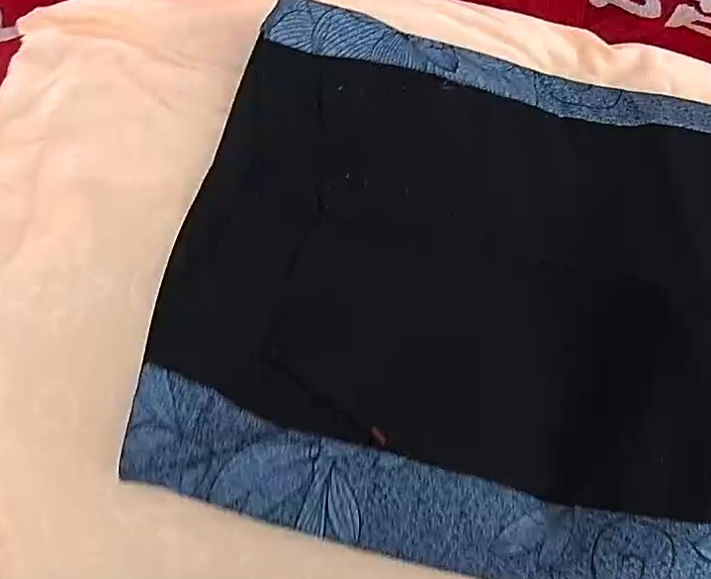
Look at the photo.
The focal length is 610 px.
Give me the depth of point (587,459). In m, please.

Roughly 0.307 metres.

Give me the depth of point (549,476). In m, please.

Roughly 0.307 metres.

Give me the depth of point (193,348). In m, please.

Roughly 0.319 metres.

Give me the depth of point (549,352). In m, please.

Roughly 0.335 metres.

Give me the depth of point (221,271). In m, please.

Roughly 0.341 metres.

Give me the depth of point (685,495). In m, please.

Roughly 0.286 metres.

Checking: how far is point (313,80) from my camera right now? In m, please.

Roughly 0.418 metres.

